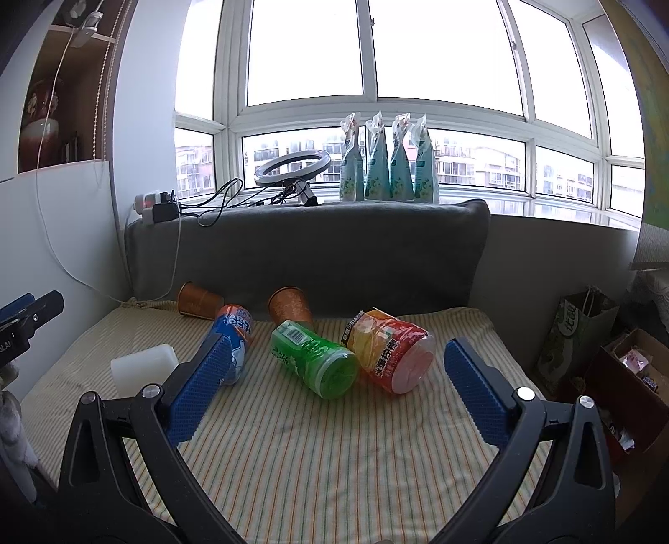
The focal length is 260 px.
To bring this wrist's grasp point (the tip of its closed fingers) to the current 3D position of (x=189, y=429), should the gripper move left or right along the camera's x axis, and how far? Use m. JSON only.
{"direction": "left", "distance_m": 0.051}

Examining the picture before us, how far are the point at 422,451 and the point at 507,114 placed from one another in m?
1.50

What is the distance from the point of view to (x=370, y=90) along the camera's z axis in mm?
1008

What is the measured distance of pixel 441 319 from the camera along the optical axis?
16.13 inches

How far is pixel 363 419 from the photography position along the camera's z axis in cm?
24.8

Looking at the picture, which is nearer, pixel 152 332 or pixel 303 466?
pixel 303 466

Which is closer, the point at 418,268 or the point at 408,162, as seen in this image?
the point at 418,268

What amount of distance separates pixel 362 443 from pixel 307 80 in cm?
136.3

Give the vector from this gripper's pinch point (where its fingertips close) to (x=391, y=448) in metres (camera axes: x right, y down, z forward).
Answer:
(0.054, 0.146, 0.076)

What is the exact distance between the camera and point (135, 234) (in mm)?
500

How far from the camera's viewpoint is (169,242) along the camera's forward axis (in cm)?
48.7

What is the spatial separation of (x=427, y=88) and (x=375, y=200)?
35.04 inches

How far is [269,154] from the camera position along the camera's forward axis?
46.87 inches

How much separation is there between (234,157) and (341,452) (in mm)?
1295

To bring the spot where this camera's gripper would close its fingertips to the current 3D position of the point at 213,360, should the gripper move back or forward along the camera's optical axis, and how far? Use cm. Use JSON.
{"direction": "back", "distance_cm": 4.0}

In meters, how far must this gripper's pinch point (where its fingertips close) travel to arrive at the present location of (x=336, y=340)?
0.29

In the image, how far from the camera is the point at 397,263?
1.530 ft

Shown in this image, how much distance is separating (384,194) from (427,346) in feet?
1.42

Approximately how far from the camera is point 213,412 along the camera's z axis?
25.2 cm

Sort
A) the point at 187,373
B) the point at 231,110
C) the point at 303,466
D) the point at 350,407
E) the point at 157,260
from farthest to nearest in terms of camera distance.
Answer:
the point at 231,110
the point at 157,260
the point at 350,407
the point at 303,466
the point at 187,373

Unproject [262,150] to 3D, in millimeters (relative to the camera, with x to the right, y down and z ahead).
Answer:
(-372, -587, 1182)

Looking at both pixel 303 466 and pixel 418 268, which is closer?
pixel 303 466

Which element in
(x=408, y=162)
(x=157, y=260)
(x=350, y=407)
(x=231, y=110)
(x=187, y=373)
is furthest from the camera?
(x=231, y=110)

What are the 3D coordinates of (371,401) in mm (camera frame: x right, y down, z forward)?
(41, 161, 272)

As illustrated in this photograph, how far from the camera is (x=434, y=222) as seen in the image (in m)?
0.44

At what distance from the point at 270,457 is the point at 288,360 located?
0.13 meters

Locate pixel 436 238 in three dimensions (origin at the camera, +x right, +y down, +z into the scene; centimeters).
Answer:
(18.3, -4.9, 44.5)
